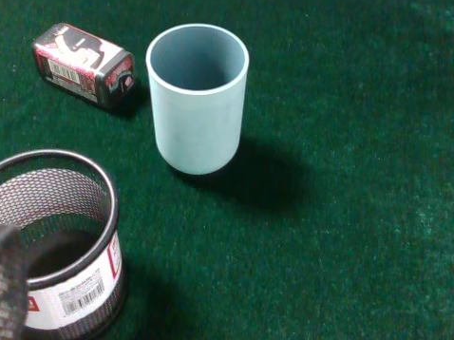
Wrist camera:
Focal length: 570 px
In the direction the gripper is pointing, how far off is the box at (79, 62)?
36.4 centimetres

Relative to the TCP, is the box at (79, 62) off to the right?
No

